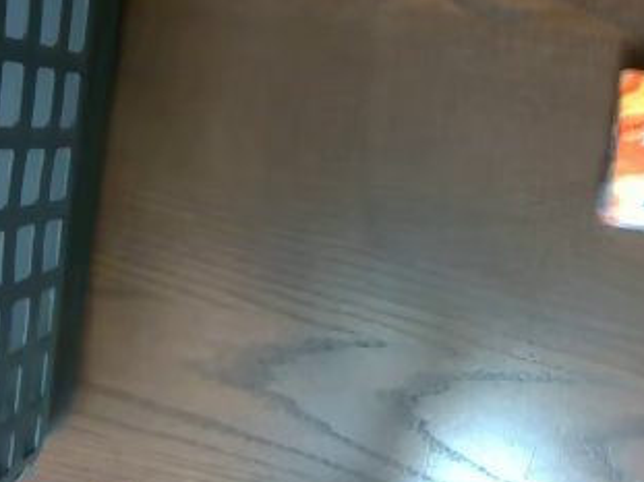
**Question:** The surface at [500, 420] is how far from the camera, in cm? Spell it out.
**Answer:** thirty-seven centimetres

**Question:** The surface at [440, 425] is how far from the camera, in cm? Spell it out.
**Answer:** thirty-eight centimetres

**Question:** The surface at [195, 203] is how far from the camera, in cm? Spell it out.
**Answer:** forty centimetres

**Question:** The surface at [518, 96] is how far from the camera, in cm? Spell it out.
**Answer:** thirty-five centimetres

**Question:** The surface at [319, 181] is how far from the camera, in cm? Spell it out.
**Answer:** thirty-eight centimetres

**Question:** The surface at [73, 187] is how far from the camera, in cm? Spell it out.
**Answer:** thirty-nine centimetres

